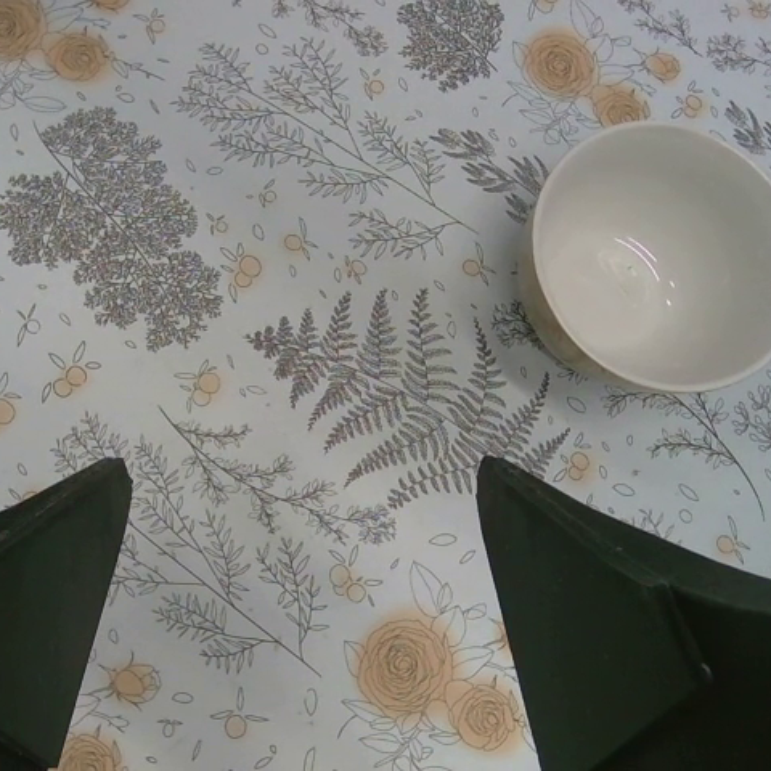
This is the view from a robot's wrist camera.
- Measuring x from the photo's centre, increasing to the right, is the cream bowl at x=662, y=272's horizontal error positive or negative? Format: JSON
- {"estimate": "positive"}
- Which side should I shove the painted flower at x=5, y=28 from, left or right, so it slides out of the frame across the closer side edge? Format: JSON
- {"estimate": "right"}
